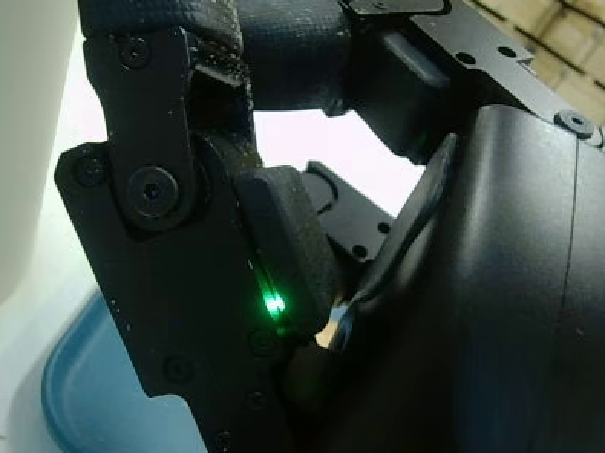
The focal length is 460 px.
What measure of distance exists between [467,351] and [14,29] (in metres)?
0.13

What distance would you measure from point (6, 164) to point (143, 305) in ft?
0.31

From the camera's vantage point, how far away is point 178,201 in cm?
7.2

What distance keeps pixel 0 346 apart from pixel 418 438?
0.17 meters

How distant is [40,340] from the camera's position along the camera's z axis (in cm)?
18.8

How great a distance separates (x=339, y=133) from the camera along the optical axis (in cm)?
49.4

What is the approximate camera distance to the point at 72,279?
215mm

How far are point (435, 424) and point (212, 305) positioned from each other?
0.04m

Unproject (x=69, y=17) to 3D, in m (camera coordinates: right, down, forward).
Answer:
(-0.063, -0.057, 0.128)

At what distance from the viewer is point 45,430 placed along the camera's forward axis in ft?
0.54

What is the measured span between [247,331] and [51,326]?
152 millimetres

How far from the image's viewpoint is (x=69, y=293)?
0.684ft

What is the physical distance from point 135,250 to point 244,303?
0.064 feet

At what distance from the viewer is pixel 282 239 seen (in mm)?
73

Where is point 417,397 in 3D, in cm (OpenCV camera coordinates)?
(1.5, 2.2, 6.0)

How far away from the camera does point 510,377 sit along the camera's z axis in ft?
0.19

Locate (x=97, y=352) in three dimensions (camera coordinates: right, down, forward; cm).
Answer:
(-8.2, 5.0, 19.1)

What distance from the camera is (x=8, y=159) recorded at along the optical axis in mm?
142
